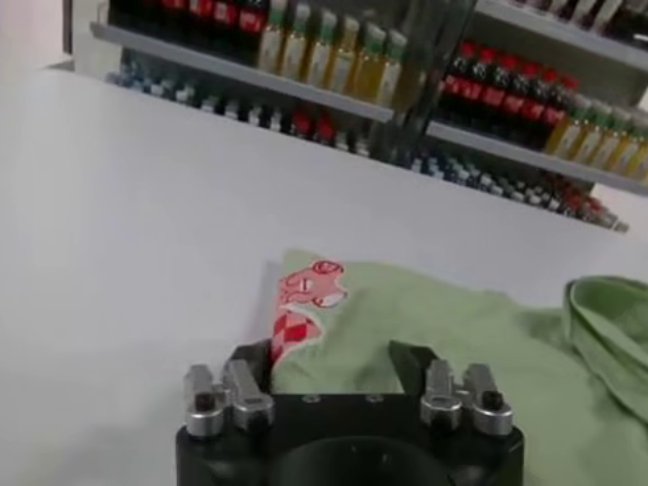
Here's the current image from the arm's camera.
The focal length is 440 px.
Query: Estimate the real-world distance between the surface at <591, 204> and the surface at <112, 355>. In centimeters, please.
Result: Roughly 173.8 centimeters.
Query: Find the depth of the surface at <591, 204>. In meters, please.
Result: Roughly 1.572 meters.
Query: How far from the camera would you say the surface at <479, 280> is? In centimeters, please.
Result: Roughly 37.8 centimeters.
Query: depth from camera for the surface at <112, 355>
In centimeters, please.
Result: Roughly 19.9 centimeters.
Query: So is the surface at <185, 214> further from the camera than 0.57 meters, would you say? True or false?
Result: False.
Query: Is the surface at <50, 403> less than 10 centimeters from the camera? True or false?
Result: False.
